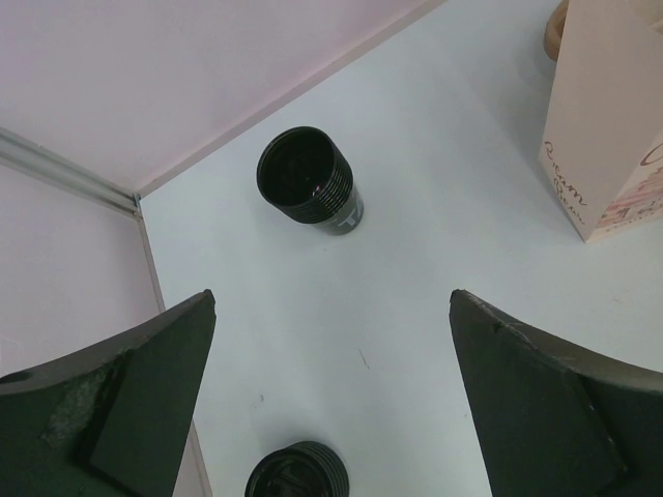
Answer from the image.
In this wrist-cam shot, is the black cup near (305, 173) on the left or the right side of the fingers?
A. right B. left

B

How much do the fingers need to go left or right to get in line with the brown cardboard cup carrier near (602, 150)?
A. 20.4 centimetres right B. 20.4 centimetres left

A

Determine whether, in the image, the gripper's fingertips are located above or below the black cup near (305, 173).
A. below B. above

A

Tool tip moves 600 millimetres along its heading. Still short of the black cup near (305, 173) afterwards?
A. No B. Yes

A

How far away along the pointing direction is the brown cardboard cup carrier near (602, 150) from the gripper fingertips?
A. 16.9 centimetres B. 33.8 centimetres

A

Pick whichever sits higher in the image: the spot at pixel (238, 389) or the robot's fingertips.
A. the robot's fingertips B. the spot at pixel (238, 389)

A

